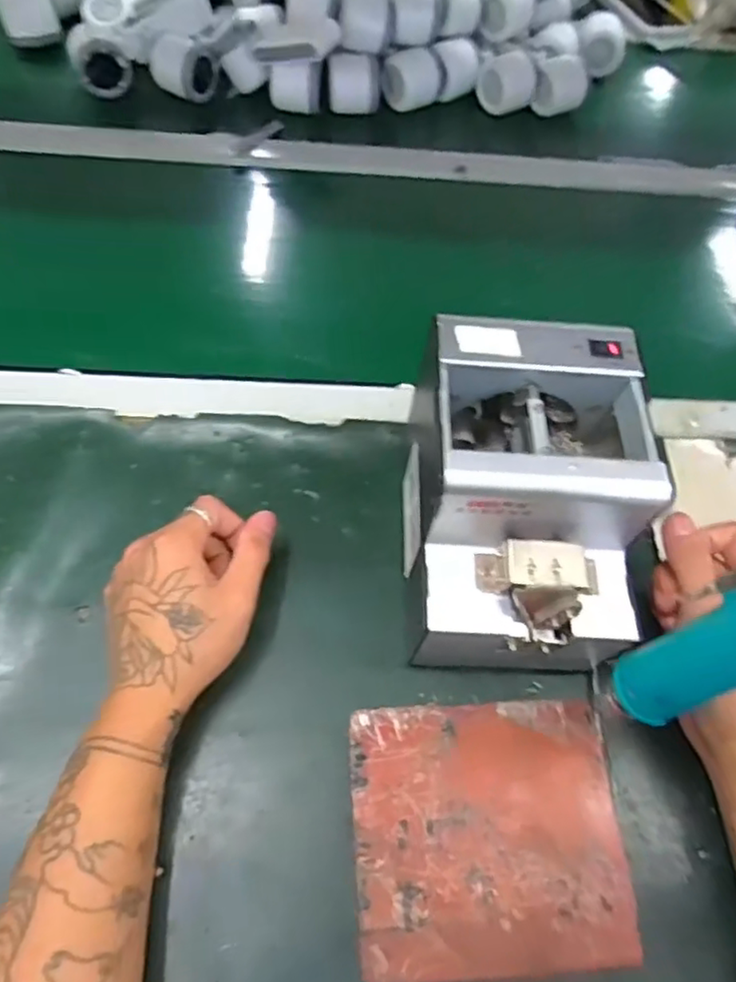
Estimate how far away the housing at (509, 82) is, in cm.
76.9
